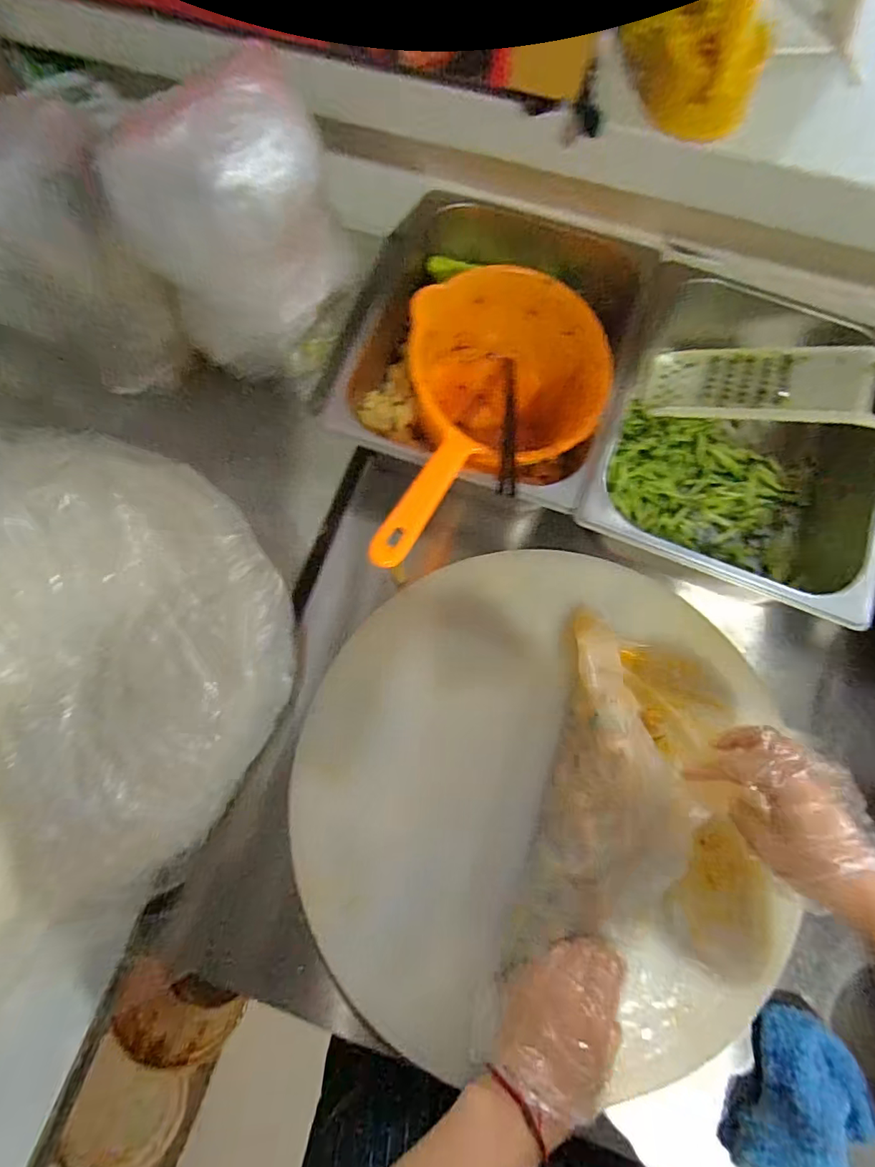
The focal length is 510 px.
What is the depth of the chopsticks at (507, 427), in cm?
49.0
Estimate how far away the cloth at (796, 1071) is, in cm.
39.6
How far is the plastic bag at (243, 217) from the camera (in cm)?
46.1
